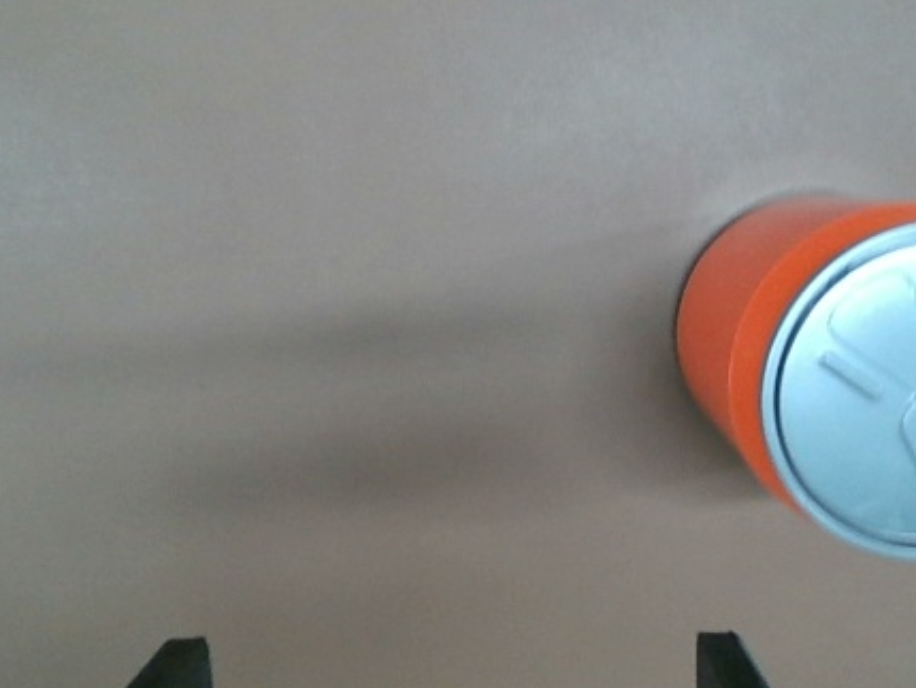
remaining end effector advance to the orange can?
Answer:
22.2 cm
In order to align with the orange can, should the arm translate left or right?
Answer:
right
